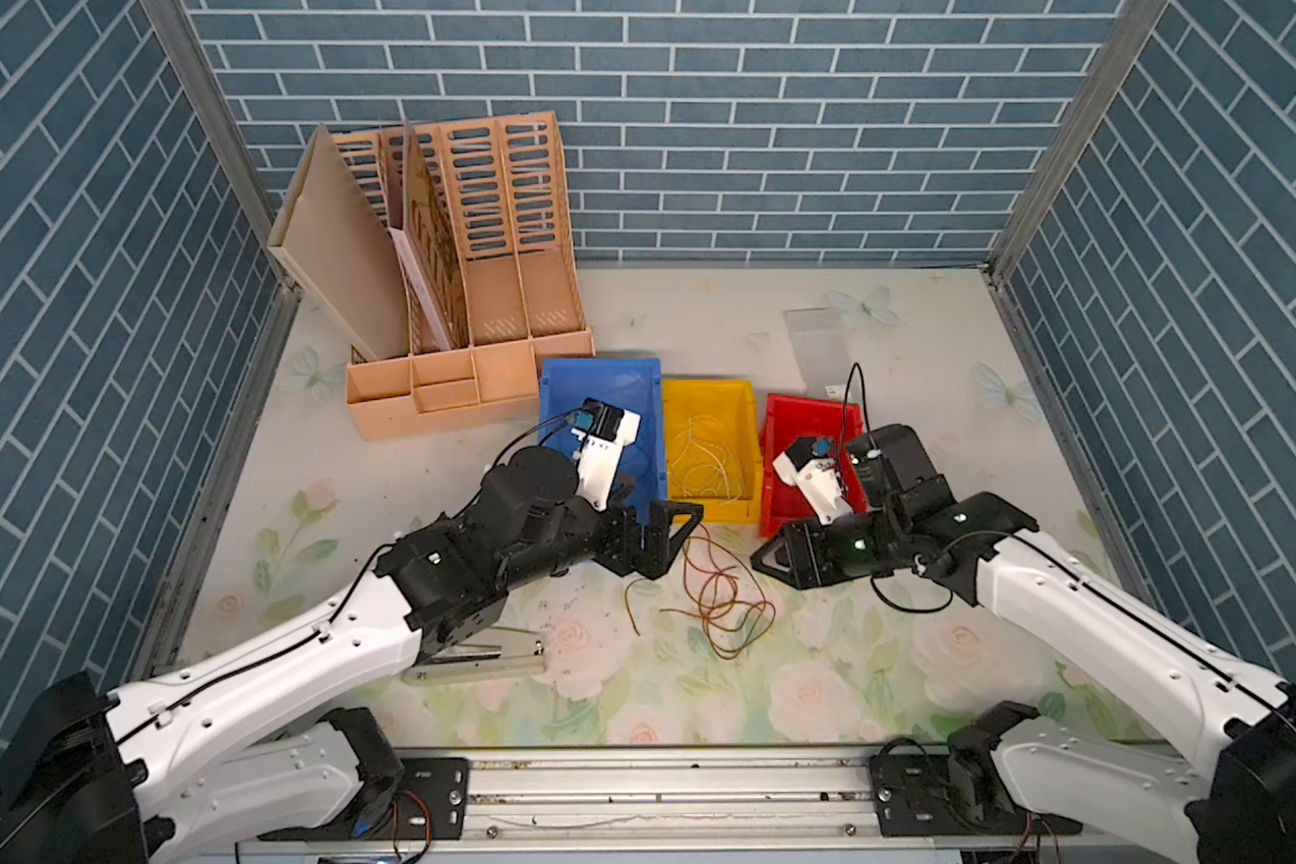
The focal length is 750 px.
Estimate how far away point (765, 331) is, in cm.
115.2
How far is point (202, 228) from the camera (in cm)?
104.0
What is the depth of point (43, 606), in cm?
73.1
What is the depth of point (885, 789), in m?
0.754
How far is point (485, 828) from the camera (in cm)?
73.6
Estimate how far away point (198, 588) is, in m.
0.900
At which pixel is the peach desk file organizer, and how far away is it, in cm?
(497, 193), 111.6 cm
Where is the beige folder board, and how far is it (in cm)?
(329, 225), 99.0 cm
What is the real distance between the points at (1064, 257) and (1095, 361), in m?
0.168
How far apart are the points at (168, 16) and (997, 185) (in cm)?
117.1
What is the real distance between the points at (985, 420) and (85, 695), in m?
1.040
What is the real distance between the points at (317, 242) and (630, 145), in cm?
45.5
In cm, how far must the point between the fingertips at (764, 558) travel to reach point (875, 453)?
21.2
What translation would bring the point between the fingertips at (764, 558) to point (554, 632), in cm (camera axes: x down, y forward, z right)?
9.8, 4.3, -23.2
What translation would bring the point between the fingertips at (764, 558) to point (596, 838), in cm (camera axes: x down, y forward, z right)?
25.1, -8.1, -18.1
